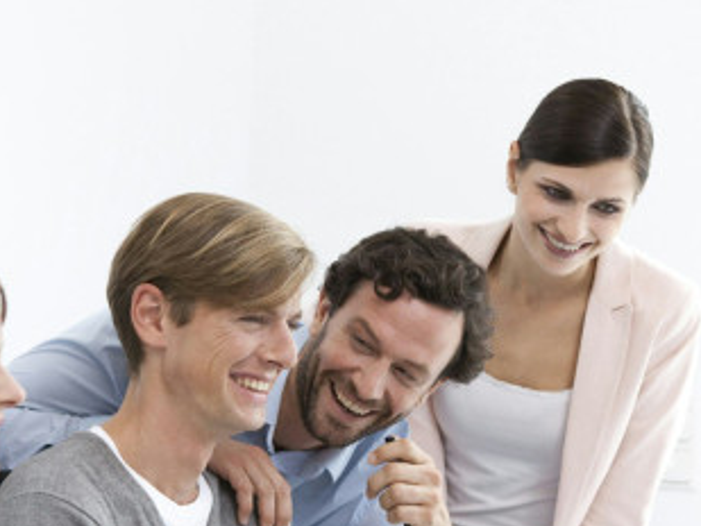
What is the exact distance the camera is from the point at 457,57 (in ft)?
9.34

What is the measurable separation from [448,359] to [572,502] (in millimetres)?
454

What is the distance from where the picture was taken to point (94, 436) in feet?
4.69

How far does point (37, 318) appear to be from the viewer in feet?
7.95

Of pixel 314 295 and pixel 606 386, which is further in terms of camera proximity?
pixel 314 295

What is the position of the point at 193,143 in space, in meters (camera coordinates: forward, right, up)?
(2.87, -0.30, 0.23)

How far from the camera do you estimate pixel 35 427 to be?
160 cm

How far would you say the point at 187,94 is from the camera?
9.34 feet

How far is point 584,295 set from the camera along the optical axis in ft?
7.09

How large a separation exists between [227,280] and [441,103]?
4.75ft

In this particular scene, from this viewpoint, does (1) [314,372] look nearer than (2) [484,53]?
Yes

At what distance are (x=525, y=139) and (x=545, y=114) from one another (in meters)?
0.05

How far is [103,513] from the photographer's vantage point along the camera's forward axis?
1353mm

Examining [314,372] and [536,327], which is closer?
[314,372]

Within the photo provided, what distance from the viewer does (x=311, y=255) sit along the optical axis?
1511 millimetres

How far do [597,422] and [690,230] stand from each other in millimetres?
670

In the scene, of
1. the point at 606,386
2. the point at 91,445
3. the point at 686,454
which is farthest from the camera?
the point at 686,454

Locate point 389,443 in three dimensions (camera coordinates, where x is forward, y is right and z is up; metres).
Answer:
(1.67, 0.04, -0.20)

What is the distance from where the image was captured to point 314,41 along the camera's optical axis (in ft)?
9.84

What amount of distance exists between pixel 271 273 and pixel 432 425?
28.6 inches

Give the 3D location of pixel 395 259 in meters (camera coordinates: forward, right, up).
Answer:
(1.73, 0.05, 0.00)

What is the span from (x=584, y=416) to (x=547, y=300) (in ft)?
0.60

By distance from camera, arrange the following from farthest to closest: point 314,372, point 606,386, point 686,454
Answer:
1. point 686,454
2. point 606,386
3. point 314,372
